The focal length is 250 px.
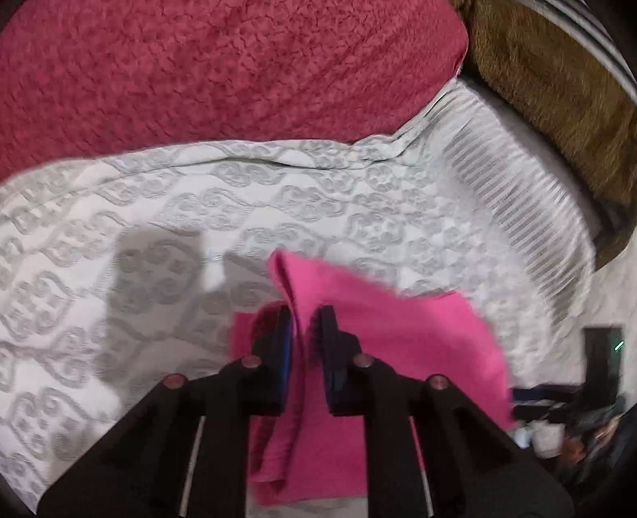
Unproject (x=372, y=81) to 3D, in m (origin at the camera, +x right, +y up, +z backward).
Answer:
(0.092, 0.287, -0.327)

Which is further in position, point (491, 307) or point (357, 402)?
point (491, 307)

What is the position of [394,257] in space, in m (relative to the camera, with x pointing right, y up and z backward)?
(0.097, 0.002, -0.314)

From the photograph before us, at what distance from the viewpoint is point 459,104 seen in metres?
0.442

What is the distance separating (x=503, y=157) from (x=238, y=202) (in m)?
0.574

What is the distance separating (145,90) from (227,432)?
272mm

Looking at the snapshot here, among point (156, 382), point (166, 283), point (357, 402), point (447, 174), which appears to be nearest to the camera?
point (357, 402)

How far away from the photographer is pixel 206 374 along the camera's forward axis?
0.159m

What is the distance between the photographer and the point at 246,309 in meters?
0.204

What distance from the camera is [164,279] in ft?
0.604

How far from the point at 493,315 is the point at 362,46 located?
18.26 inches

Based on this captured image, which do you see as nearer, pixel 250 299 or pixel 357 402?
pixel 357 402

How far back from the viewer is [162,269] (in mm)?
187

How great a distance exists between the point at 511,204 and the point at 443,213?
0.671 feet

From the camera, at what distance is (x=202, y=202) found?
9.35 inches

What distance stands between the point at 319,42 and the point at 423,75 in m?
0.289

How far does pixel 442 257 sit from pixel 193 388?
14.92 inches

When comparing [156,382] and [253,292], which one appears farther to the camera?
[253,292]

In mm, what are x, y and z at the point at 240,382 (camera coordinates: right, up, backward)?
(-24, -38, -68)

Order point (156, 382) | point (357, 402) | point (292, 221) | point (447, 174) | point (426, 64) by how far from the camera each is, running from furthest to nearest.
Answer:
1. point (447, 174)
2. point (426, 64)
3. point (292, 221)
4. point (156, 382)
5. point (357, 402)

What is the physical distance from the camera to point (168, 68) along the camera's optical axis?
0.152 meters

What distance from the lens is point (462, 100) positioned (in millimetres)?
440

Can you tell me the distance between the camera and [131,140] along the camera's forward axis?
193 millimetres
